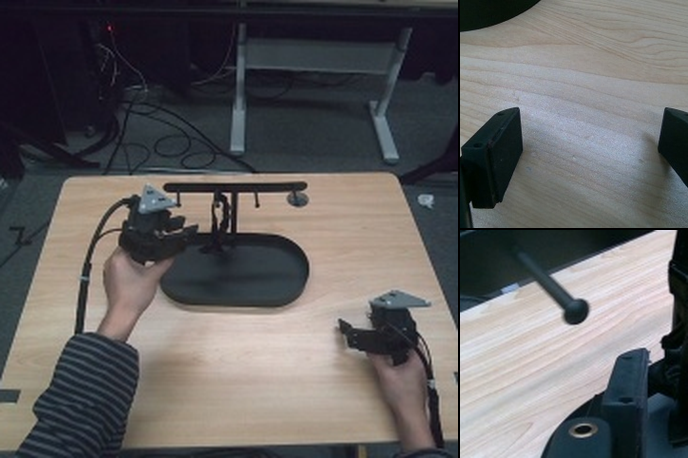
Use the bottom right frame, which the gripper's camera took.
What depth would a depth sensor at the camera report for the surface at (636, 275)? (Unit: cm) 40.5cm
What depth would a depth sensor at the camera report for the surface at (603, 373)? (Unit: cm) 32.0cm
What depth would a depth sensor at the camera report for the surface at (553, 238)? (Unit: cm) 13.2cm
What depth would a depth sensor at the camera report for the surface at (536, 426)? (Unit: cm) 29.8cm
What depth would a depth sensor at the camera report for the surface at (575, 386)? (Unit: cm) 31.7cm
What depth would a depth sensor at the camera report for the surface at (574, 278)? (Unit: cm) 42.0cm
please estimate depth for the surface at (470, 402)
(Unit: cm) 32.7cm
